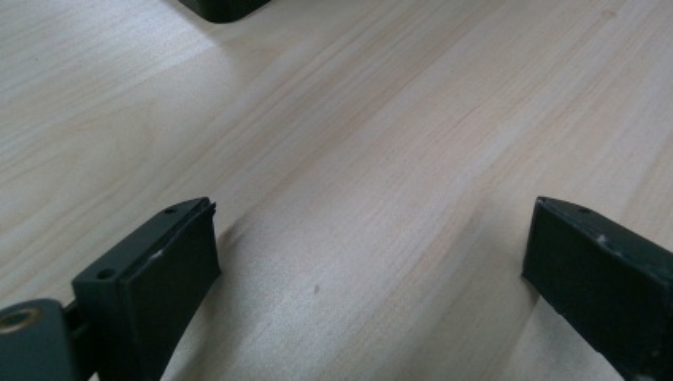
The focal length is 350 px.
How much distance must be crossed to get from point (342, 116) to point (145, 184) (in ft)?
0.231

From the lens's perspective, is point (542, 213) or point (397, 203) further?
point (397, 203)

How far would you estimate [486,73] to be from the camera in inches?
5.33

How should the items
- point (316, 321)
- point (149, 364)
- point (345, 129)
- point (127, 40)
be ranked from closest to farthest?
point (149, 364) < point (316, 321) < point (345, 129) < point (127, 40)

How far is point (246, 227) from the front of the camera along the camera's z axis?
106mm

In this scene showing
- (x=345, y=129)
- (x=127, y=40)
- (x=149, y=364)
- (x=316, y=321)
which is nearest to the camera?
(x=149, y=364)

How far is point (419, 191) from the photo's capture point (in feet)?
0.367

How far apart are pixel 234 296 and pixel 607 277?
86mm

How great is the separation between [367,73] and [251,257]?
83mm

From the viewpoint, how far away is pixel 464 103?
12.9cm

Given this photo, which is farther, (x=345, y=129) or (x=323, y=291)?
(x=345, y=129)

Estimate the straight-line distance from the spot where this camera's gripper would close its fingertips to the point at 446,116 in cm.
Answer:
4.8

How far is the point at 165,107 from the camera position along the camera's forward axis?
0.415 feet

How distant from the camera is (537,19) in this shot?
0.150m

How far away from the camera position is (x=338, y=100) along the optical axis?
129mm

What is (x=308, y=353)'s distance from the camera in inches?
3.55

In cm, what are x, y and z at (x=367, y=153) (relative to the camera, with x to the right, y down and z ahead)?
(1.0, -1.3, 11.8)

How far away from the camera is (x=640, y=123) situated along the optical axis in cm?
12.4

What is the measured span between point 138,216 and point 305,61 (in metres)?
0.084

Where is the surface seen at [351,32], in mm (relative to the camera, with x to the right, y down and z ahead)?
(6, -67, 146)

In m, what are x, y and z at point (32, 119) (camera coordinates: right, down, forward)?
(-0.110, -0.026, 0.124)

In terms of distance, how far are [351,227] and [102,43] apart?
13.0 centimetres

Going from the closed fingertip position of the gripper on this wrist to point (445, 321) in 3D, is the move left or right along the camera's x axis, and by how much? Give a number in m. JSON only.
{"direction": "right", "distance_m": 0.020}

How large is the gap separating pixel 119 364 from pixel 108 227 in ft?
0.191

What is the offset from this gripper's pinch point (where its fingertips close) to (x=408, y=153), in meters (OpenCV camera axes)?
(0.015, -0.020, 0.005)

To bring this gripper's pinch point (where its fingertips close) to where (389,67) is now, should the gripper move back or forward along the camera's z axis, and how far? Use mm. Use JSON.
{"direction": "forward", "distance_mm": 23}

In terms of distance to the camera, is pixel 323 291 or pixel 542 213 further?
pixel 323 291
